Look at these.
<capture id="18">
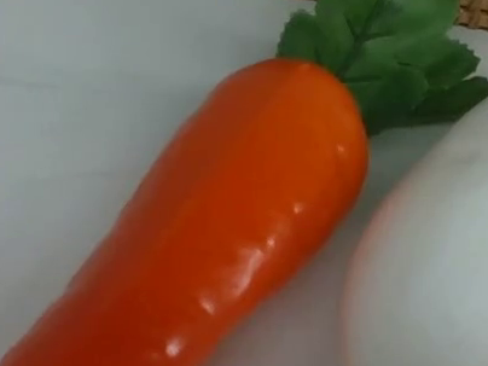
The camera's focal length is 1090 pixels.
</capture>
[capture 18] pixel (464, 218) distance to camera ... 21 centimeters
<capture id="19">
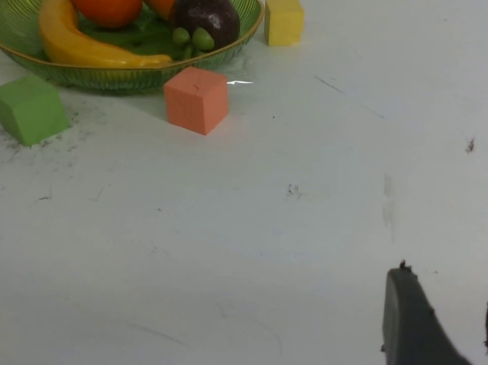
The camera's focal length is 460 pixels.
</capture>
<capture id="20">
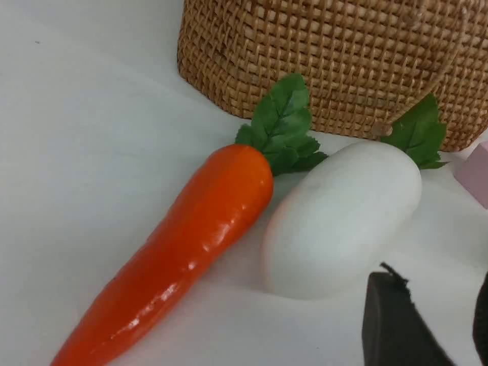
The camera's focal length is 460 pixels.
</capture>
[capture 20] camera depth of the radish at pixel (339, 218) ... 21 centimeters
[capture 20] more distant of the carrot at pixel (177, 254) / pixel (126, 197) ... pixel (126, 197)
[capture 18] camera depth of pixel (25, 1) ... 29 centimeters
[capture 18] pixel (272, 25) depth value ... 31 centimeters
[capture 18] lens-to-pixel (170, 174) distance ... 22 centimeters
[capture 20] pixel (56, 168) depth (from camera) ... 25 centimeters
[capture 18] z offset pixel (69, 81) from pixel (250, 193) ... 6 centimeters
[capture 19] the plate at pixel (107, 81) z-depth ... 38 centimeters
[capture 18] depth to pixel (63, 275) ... 24 centimeters
